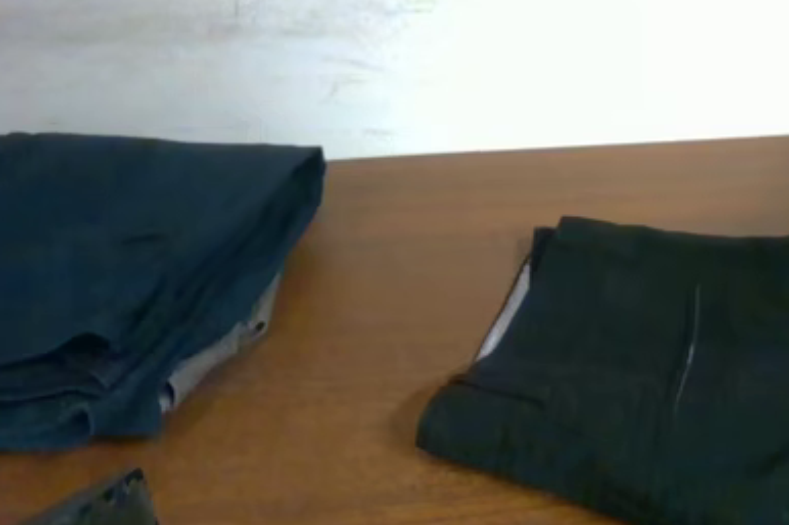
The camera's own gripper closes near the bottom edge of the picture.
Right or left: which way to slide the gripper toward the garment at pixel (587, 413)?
right
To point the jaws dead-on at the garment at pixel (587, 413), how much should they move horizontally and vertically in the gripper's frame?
right: 5.2 cm, down: 14.2 cm
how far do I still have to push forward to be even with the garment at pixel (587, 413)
19.7 cm
